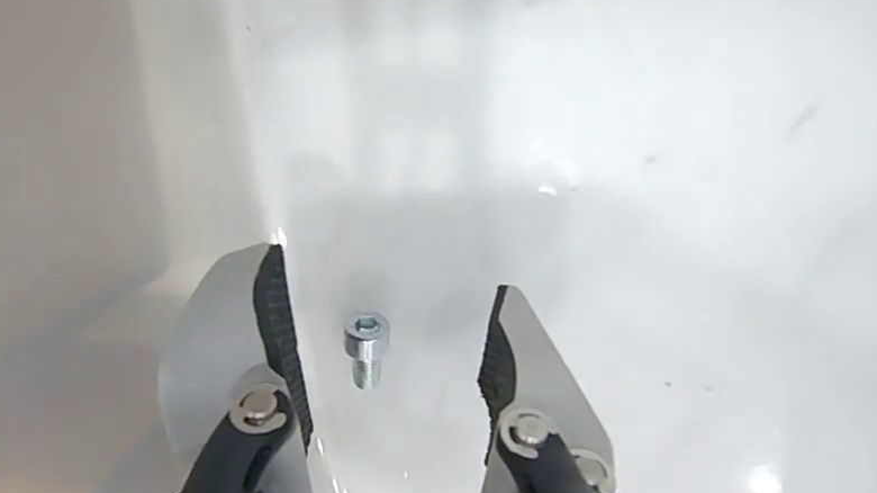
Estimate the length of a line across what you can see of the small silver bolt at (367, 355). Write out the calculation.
Physical span ≈ 2.4 cm
Edges: (367, 312), (367, 390)
Span in the image = 390 - 312 = 78 px
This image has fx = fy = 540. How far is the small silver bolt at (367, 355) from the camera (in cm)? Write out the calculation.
Depth = focal length × physical span / span in the image = 540 × 2.4 / 78 = 16.6 cm
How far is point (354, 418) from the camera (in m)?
0.17
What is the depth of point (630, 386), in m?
0.14
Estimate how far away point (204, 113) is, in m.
0.14
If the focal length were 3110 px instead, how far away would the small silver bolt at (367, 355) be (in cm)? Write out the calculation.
Depth = focal length × physical span / span in the image = 3110 × 2.4 / 78 = 95.7 cm
